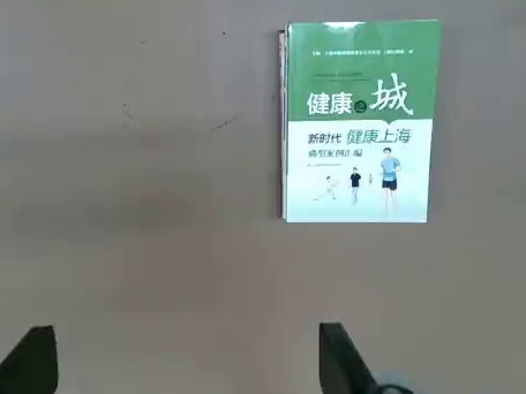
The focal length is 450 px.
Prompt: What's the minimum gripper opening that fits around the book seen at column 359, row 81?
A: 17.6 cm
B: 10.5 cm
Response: A

